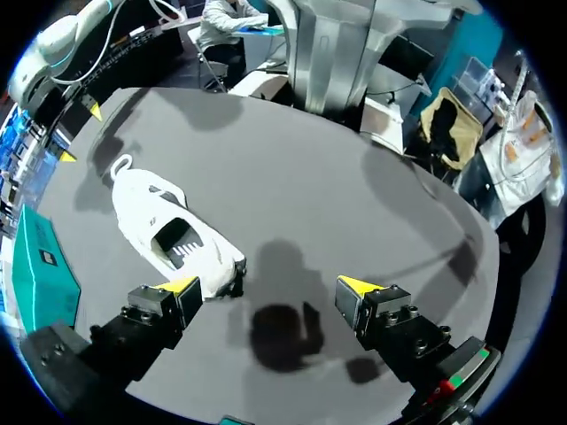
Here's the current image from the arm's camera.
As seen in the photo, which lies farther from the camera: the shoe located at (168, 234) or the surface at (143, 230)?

the shoe located at (168, 234)

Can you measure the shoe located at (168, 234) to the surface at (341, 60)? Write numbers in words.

twenty-six inches

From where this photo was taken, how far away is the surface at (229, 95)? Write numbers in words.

sixteen inches

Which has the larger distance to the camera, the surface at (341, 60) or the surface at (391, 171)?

the surface at (341, 60)

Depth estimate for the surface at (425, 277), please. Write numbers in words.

ten inches

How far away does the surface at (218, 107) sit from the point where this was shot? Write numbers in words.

fifteen inches

